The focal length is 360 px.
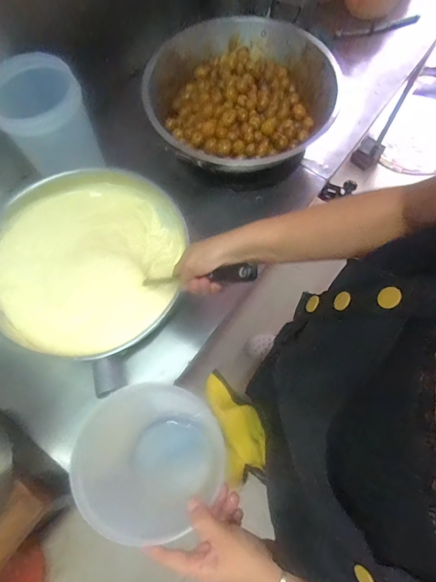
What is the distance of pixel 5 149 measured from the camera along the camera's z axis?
0.813m

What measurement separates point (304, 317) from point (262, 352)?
1030 mm

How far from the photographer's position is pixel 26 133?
0.654 metres

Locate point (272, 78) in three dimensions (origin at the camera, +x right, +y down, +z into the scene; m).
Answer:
(0.123, -0.475, 0.832)

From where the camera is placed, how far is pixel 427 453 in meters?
0.209

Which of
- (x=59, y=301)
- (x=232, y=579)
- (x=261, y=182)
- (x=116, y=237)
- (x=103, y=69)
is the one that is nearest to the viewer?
(x=232, y=579)

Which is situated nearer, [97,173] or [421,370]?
[421,370]

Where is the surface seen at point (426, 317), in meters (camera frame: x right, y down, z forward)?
(0.130, 0.017, 0.224)

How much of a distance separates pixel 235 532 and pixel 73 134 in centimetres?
71.0

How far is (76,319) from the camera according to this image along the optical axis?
62.8 cm

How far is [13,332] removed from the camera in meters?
0.600

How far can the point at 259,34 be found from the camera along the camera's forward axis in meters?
0.852

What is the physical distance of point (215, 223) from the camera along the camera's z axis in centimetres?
82.8

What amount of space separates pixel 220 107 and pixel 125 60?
2.309 feet

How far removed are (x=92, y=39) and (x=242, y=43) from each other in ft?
2.372

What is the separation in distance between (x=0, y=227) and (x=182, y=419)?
1.600ft

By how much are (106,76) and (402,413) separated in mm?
1488

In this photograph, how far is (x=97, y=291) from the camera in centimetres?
64.4

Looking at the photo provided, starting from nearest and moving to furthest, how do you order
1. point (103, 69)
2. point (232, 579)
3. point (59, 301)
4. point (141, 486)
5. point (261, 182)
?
point (232, 579), point (141, 486), point (59, 301), point (261, 182), point (103, 69)

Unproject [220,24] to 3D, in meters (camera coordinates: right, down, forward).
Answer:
(0.004, -0.580, 0.814)

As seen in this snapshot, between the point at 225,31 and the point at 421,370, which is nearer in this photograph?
the point at 421,370

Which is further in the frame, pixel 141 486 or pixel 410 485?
pixel 141 486

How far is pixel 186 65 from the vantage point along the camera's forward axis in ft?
2.701
